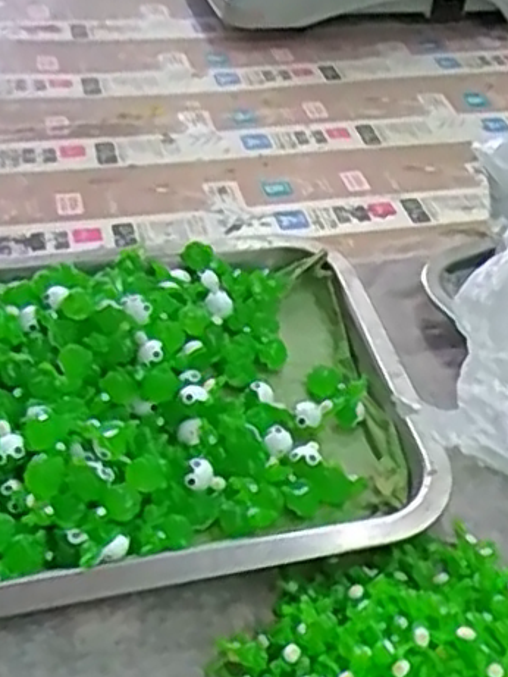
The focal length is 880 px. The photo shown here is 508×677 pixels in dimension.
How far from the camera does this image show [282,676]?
335 mm

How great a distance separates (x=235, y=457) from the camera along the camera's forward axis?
0.400 metres

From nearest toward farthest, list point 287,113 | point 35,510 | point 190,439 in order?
point 35,510 < point 190,439 < point 287,113

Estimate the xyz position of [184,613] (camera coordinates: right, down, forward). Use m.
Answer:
(-0.028, 0.111, 0.361)

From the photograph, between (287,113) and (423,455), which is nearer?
(423,455)

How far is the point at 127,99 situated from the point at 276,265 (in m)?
0.242

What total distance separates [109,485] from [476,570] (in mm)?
159

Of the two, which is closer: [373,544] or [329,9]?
[373,544]

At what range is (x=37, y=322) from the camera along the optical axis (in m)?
0.437

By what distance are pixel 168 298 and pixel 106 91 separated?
0.271 metres

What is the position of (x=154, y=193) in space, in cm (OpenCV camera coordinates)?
(-6.4, -9.5, 57.5)

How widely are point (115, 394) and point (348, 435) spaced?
4.47 inches

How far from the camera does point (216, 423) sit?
0.408 metres

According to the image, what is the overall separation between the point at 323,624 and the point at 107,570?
0.282 ft

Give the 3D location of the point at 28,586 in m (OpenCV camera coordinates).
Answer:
(-0.085, 0.094, 0.342)

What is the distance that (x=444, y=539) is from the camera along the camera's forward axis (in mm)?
390

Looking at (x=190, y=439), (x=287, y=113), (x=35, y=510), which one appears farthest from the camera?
(x=287, y=113)

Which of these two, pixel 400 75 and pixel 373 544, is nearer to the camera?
pixel 373 544

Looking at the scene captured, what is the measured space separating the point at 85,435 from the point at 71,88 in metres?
0.371

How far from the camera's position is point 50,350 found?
0.427 meters

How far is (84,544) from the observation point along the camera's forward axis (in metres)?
0.358

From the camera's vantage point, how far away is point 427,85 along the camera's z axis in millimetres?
694

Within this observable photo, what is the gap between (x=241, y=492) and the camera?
0.385 m
